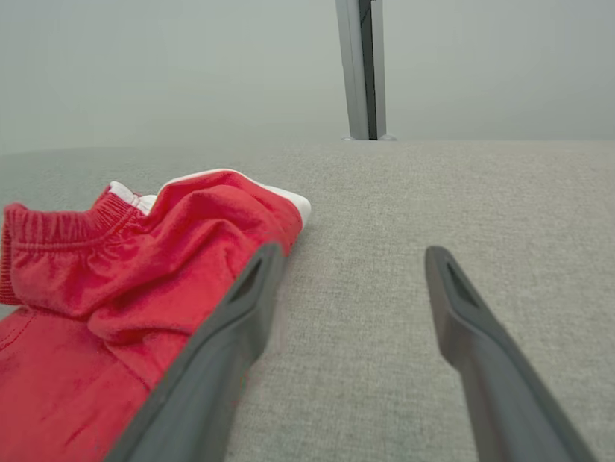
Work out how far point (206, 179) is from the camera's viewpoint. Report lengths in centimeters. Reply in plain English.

Measured from the camera, point (206, 179) is 23.0 cm away.

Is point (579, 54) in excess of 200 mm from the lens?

yep

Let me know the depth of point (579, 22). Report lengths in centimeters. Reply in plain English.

In this image, the depth of point (579, 22) is roughly 49.0 cm.

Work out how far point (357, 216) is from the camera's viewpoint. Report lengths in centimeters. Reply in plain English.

The distance between the lens and point (357, 216) is 26.2 cm.

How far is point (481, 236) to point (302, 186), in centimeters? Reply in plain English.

From point (481, 236) to point (302, 186) it is 15.1 cm.

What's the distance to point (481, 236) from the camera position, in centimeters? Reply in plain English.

Point (481, 236) has a depth from the camera of 22.2 cm.

